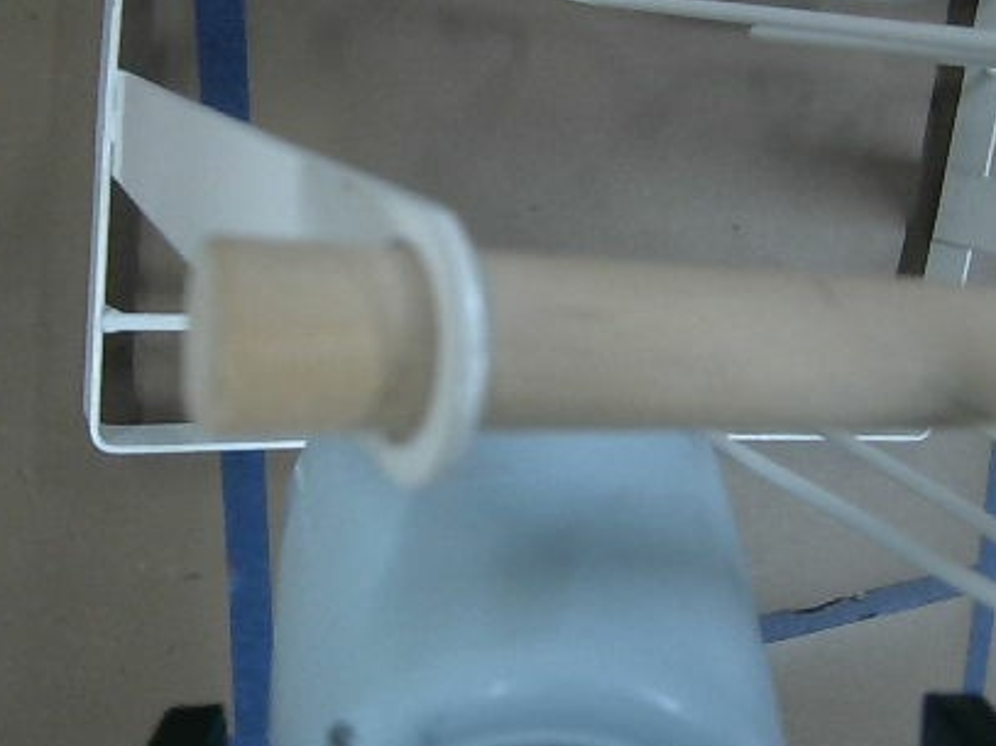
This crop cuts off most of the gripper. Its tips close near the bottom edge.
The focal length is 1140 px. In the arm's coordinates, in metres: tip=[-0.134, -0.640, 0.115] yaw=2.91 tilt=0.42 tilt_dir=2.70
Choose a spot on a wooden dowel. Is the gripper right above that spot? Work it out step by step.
Wooden dowel: at (312, 336)
Going straight down, the gripper lands at: (331, 475)
Error right in the image: about -0.049 m
Error up in the image: about 0.073 m
Image right, in the arm's axes = (cos(yaw), sin(yaw)) = (cos(2.91), sin(2.91)) = (-0.973, 0.230)
Image up, in the arm's axes = (-sin(yaw), cos(yaw)) = (-0.230, -0.973)
Move = error right * image right + error up * image up = -0.049 * (-0.973, 0.230) + 0.073 * (-0.230, -0.973) = (0.031, -0.082) m
New position = tip + move = (-0.134, -0.640) + (0.031, -0.082) = (-0.103, -0.722) m
Distance to move = sqrt(0.031^2 + (-0.082)^2) = 0.088 m
Lined up (within 0.02 m)? 0.088 >= 0.02, so no
